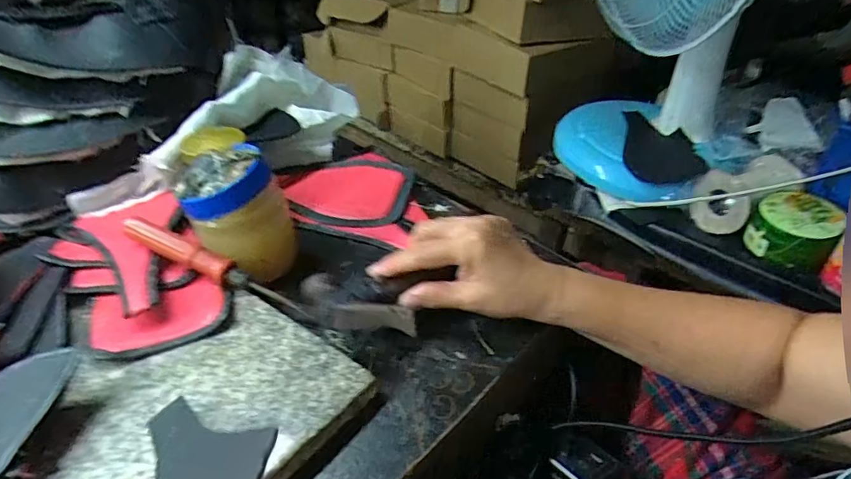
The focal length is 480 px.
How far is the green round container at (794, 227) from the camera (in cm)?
61.9
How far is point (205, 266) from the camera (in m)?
0.380
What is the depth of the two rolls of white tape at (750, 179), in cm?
66.8
